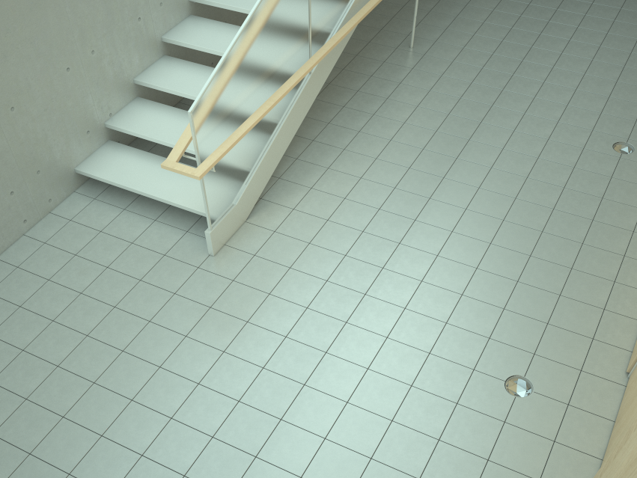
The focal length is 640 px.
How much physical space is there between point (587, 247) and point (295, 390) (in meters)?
2.68

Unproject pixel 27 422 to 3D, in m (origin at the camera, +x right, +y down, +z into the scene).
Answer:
(-1.91, 1.16, 3.98)

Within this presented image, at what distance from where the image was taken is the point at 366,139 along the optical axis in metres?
6.45

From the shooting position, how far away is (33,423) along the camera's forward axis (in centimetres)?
397

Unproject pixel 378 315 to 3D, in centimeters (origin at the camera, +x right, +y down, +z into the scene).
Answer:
(44, 55, 471)

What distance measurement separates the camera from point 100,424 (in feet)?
13.0

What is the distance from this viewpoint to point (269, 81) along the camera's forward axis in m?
5.37

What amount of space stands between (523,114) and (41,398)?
16.8ft

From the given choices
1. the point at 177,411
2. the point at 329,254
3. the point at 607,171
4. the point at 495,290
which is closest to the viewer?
the point at 177,411

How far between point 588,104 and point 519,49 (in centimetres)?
119

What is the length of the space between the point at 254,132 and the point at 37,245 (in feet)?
6.49

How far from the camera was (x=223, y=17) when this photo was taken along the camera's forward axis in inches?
291

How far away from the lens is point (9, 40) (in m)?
5.03

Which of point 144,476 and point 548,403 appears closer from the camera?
point 144,476

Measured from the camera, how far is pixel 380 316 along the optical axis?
4695 mm

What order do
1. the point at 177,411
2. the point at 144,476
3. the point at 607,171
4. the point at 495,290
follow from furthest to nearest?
the point at 607,171
the point at 495,290
the point at 177,411
the point at 144,476

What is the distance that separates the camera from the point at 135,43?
6238 mm

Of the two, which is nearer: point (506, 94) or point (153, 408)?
point (153, 408)

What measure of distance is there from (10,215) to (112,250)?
0.85m

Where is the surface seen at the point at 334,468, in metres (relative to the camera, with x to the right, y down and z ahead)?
(0.11, 1.37, 3.70)

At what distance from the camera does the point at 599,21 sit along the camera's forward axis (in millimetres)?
8180

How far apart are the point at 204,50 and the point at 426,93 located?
2214mm

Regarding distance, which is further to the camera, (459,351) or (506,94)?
(506,94)
